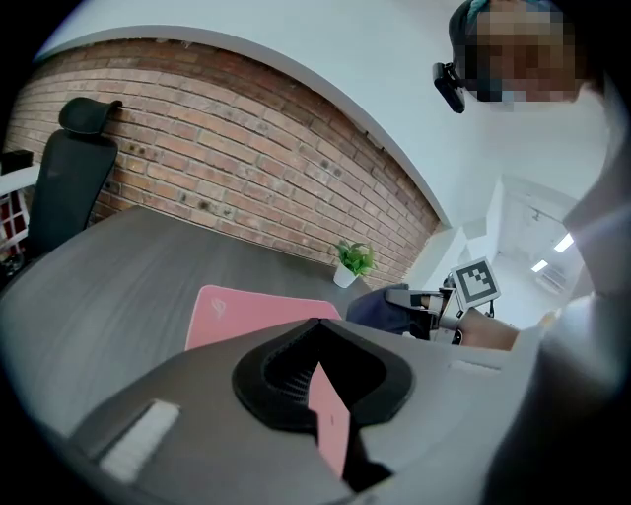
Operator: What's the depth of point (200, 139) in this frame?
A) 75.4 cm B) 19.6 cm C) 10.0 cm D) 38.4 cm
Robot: D)
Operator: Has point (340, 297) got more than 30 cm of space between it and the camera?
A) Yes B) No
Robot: A)
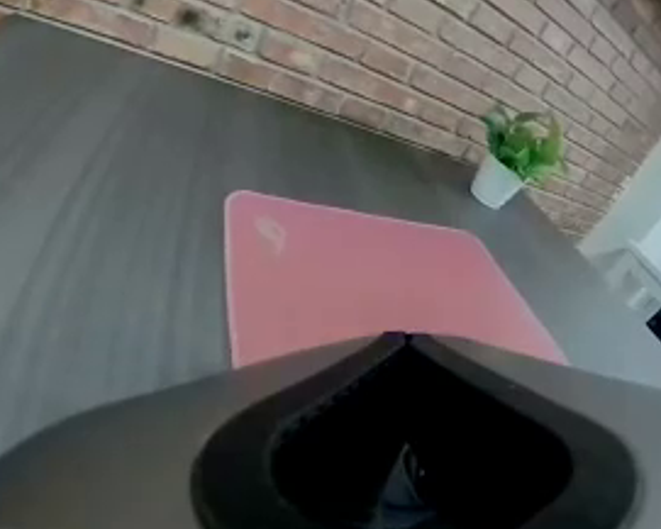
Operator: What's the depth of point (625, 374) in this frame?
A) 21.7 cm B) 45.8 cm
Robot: B)
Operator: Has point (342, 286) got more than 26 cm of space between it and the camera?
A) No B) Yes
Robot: B)
